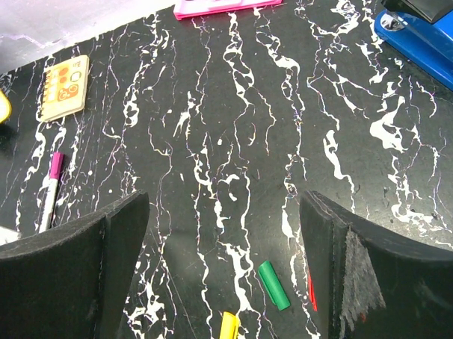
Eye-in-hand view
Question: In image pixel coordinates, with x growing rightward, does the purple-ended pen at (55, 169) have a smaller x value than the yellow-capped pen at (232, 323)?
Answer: yes

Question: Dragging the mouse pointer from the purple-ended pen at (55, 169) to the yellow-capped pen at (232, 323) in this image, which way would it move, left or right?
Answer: right

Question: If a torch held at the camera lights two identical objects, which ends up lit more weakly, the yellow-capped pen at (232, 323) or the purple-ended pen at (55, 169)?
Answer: the purple-ended pen

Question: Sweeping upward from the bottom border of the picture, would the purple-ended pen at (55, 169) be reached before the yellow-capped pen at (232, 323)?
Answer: no

